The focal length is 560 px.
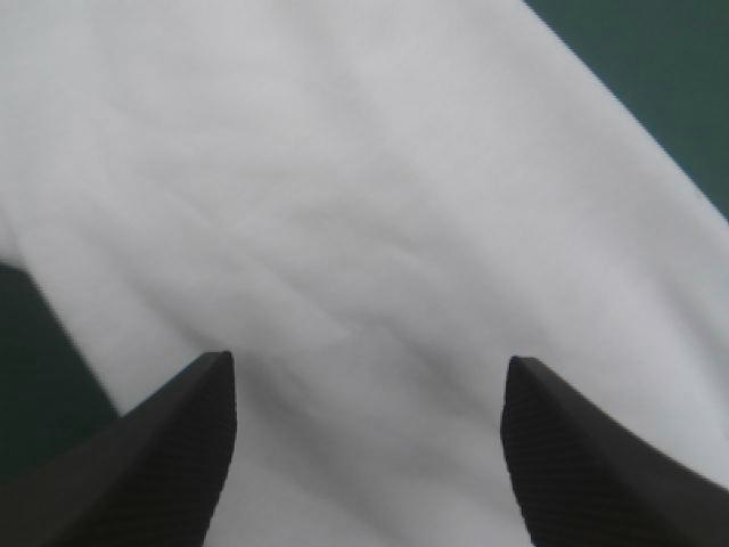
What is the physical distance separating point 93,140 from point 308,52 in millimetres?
64

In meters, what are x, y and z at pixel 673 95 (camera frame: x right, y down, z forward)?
(0.082, -0.040, 0.150)

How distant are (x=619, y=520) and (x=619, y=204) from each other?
0.100 metres

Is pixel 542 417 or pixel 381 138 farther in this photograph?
pixel 381 138

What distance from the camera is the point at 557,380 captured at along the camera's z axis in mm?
106

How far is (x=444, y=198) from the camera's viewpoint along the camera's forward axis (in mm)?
153

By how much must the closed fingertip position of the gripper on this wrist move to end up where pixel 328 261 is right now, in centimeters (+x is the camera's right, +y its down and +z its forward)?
(-1.1, -2.8, 3.7)

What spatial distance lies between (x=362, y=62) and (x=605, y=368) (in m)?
0.108

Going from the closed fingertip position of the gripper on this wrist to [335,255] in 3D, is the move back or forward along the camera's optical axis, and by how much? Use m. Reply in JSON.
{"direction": "forward", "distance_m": 0.036}

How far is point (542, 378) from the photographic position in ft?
0.346

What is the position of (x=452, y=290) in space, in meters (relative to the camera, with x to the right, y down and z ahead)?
(0.025, 0.012, 0.158)

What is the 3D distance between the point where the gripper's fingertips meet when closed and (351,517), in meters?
0.070

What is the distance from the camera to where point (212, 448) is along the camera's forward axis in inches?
4.17

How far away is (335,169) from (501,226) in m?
0.048

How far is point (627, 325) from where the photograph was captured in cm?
15.8

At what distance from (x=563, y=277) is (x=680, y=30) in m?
0.071

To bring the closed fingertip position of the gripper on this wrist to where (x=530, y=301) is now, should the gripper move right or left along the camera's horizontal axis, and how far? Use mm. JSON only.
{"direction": "right", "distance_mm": 45}

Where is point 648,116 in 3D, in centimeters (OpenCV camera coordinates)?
(7.6, -3.5, 15.1)

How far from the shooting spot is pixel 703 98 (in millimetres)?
149

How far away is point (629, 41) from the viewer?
0.489ft

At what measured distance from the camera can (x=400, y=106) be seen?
0.150m

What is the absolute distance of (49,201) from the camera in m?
0.158

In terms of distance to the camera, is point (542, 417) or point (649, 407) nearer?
point (542, 417)

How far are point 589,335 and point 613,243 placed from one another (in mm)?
27
